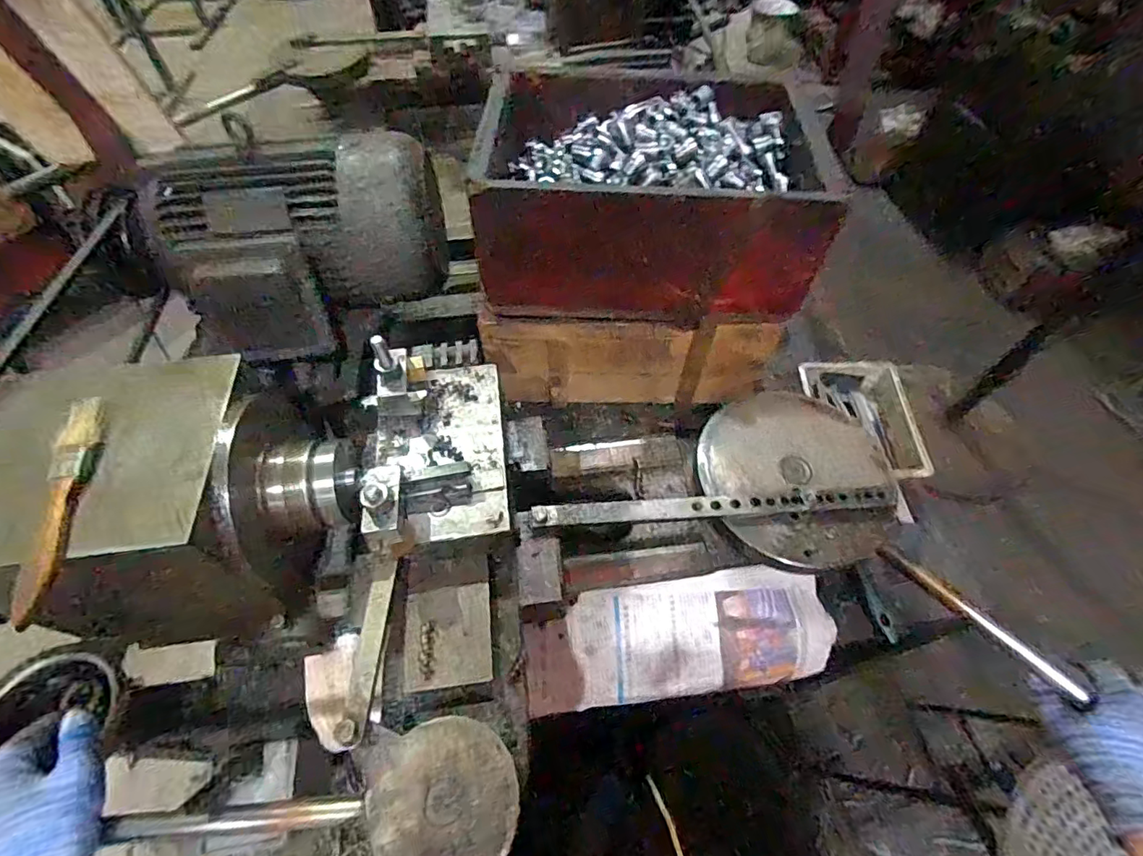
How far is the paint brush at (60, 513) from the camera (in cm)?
32.5
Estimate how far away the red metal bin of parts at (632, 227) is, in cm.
60.3
